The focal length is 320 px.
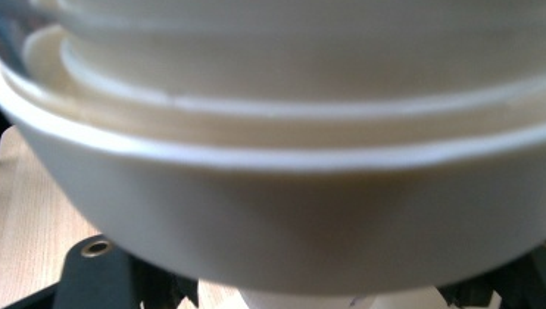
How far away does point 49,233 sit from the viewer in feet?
0.845

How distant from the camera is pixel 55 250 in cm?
24.3

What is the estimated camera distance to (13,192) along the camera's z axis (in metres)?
0.299

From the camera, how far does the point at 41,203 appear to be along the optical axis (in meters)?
0.284

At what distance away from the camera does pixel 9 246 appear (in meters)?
0.249

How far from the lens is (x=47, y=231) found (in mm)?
259

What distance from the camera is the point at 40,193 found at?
0.967ft

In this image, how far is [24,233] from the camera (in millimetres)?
259

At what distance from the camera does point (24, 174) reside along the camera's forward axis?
319 millimetres

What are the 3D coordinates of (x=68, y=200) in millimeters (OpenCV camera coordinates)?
(-183, 42, 287)
